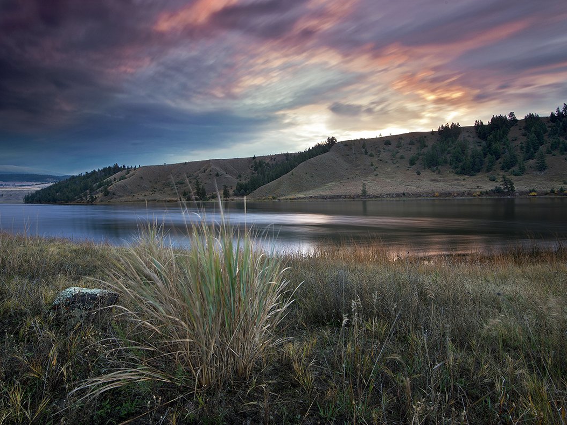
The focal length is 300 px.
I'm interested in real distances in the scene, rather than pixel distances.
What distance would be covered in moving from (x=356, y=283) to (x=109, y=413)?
155 inches

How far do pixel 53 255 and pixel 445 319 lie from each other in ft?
30.9

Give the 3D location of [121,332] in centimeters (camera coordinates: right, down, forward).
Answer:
(-165, 123, 308)

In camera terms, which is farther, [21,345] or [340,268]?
[340,268]

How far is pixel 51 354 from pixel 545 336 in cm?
499

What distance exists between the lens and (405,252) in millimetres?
13479

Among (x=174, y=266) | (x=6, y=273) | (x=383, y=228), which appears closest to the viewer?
(x=174, y=266)

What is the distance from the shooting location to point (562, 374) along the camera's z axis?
285cm

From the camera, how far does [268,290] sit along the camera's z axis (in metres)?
3.61

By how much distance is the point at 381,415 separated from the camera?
2.19 metres

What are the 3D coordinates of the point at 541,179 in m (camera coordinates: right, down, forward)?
(57.46, -7.21, 66.03)

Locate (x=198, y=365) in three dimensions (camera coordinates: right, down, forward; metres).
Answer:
(-0.70, 1.28, 2.51)

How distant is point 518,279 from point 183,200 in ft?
25.3

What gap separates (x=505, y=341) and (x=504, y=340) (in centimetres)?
2

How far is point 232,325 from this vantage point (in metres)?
2.57

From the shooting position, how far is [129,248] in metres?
3.56

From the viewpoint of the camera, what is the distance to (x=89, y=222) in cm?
3399

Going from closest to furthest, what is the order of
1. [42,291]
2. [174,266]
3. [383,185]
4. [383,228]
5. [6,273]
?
[174,266] → [42,291] → [6,273] → [383,228] → [383,185]

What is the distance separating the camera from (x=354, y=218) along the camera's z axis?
1226 inches

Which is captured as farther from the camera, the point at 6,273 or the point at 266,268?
the point at 6,273

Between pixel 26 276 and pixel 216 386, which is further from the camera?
pixel 26 276

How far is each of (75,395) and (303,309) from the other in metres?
2.92

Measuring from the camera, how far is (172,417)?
6.99 feet
